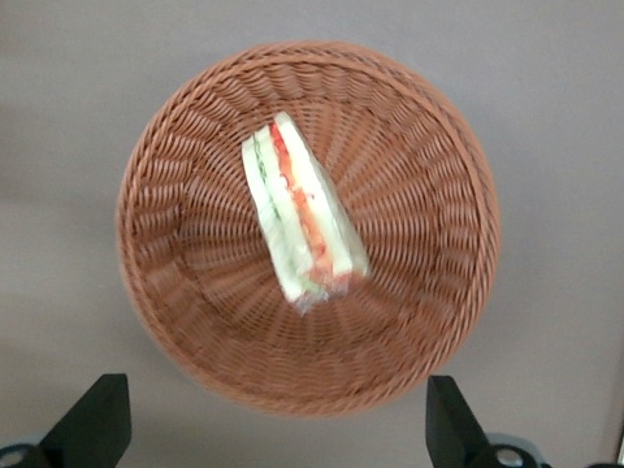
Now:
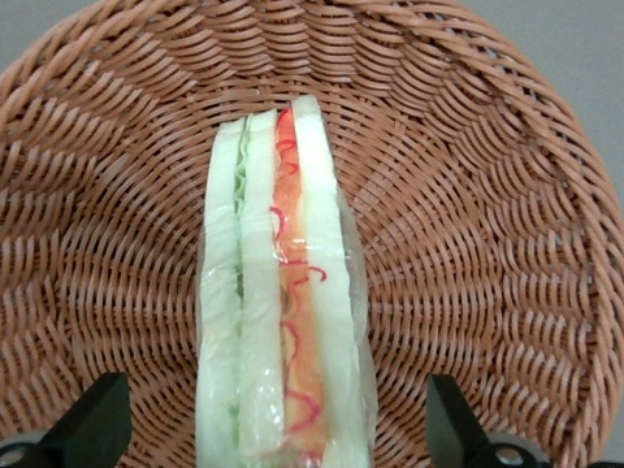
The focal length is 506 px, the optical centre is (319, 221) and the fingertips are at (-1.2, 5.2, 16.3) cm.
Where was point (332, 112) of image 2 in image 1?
[298, 114]
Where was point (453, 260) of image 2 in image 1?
[393, 173]
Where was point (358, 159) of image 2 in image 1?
[321, 135]
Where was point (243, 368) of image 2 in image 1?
[288, 244]
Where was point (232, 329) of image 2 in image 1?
[279, 232]
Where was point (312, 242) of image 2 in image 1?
[304, 183]
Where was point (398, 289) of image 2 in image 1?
[367, 198]
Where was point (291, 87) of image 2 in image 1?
[272, 109]
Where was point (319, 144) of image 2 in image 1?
[294, 136]
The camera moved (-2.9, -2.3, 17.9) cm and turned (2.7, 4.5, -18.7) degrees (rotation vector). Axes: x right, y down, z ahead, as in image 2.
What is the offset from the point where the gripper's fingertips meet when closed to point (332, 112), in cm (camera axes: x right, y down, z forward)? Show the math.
Same point in image 1: (298, 114)
Lens distortion: small
With the camera's turn undone = (298, 114) rotated by (-2.7, -4.5, 18.7) degrees = (291, 130)
Parallax in x = 291 − 332 = -41 px
Pixels from centre = 291 − 319 = -28 px
Depth = (focal length × move right − pixels from centre × move ahead) / parallax = (506 × (-2.9) − (-28) × 17.9) / (-41) = (-1467.4 − (-501.2)) / (-41) = -966.2 / (-41) = 23.6 cm
Right of the camera = (x − centre x) × depth / focal length = (332 − 319) × 23.6 / 506 = 0.6 cm
Down from the camera = (y − centre y) × depth / focal length = (112 − 221) × 23.6 / 506 = -5.1 cm
Offset = (right, down, depth) − fingertips = (0.6, -5.1, 23.6) − (-1.2, 5.2, 16.3) = (1.8, -10.3, 7.3) cm
Between the fingers? no
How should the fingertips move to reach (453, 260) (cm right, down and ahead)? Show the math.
Same point in image 1: (393, 173)
Lens distortion: small
With the camera's turn undone = (393, 173) rotated by (-2.7, -4.5, 18.7) degrees = (361, 216)
Parallax in x = 361 − 453 = -92 px
Pixels from centre = 361 − 319 = 42 px
Depth = (focal length × move right − pixels from centre × move ahead) / parallax = (506 × (-2.9) − 42 × 17.9) / (-92) = (-1467.4 − 751.8) / (-92) = -2219.2 / (-92) = 24.1 cm
Right of the camera = (x − centre x) × depth / focal length = (453 − 319) × 24.1 / 506 = 6.4 cm
Down from the camera = (y − centre y) × depth / focal length = (260 − 221) × 24.1 / 506 = 1.9 cm
Offset = (right, down, depth) − fingertips = (6.4, 1.9, 24.1) − (-1.2, 5.2, 16.3) = (7.6, -3.3, 7.8) cm
Between the fingers? no
